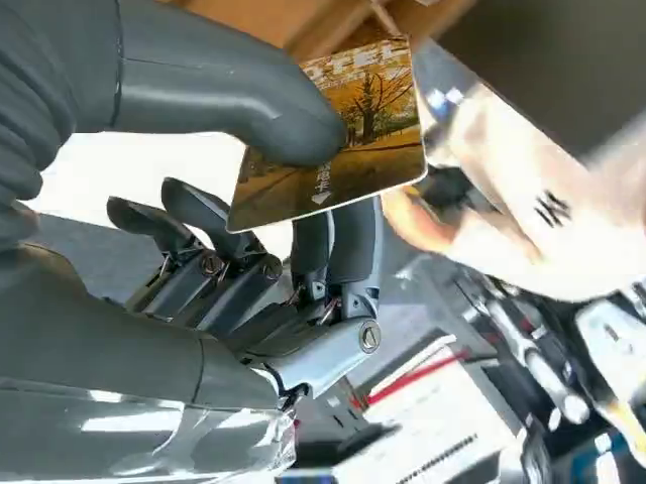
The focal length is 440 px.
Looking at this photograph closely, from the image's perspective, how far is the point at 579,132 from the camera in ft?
0.693

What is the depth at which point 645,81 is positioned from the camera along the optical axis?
0.658ft

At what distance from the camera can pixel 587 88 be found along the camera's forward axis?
0.705 ft

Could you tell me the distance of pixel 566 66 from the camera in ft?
0.737

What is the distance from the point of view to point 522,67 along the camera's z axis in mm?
239

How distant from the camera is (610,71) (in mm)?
212

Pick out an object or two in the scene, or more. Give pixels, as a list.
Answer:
- yellow tree-printed card [370,156]

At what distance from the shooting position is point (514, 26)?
0.249 meters

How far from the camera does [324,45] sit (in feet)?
0.816
